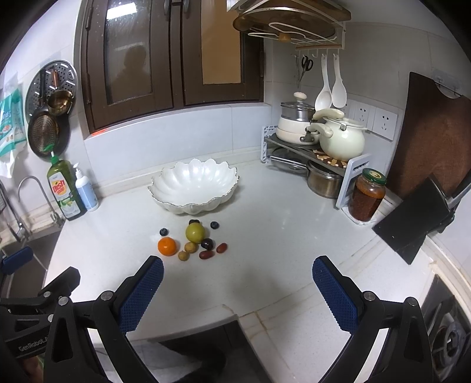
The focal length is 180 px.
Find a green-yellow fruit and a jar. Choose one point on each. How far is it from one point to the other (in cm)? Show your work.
Green-yellow fruit: at (195, 232), depth ≈ 39.9 cm
Jar: at (368, 194), depth ≈ 40.8 cm
Difference in the image plane ≈ 46.7 cm
Depth difference = 40.8 - 39.9 = 0.9 cm
Straight-line distance = √(difference in the image plane² + depth difference²) = √(46.7² + 0.9²) = 46.7 cm
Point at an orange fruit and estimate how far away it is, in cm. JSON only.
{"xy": [167, 246], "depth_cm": 37.7}
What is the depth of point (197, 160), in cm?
65.2
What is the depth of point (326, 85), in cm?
46.6
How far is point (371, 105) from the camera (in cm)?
41.4
